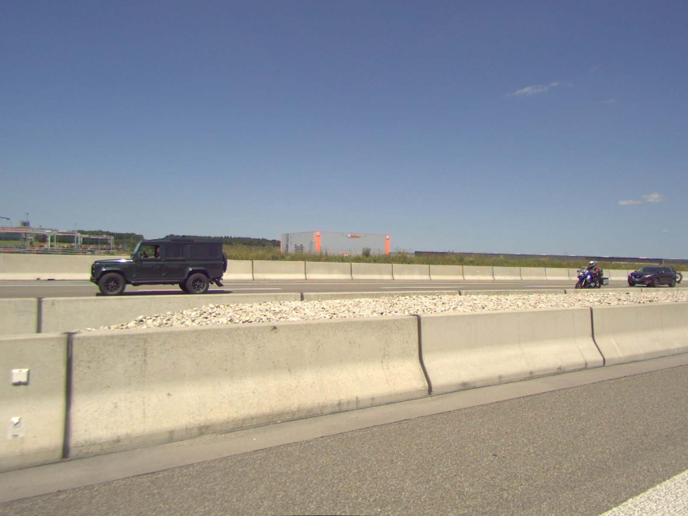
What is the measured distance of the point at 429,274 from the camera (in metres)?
32.5

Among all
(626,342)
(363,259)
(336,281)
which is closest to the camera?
(626,342)

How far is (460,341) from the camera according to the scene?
17.5ft

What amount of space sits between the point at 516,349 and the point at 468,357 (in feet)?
3.01

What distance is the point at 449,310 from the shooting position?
603 cm

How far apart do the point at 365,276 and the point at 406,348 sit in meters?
24.3

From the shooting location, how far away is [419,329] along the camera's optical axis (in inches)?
196

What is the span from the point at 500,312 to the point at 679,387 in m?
2.24

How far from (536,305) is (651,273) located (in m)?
34.9

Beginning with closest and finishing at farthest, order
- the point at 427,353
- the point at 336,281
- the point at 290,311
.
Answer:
1. the point at 427,353
2. the point at 290,311
3. the point at 336,281

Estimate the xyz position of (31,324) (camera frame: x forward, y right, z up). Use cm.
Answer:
(490, -372, -75)

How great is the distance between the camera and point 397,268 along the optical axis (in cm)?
3106

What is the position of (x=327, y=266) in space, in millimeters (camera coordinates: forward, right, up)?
(27874, -1129, -570)

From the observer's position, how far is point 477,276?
35.0 metres

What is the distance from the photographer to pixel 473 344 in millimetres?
5474

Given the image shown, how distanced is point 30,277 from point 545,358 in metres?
21.8

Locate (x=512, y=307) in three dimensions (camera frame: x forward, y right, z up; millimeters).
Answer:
(6297, 2467, -694)

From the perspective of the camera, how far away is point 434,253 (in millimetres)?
38525

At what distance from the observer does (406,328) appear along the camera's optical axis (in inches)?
192

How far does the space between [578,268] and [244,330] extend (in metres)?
45.9

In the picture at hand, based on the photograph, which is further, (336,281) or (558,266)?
(558,266)

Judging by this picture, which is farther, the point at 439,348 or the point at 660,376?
the point at 660,376
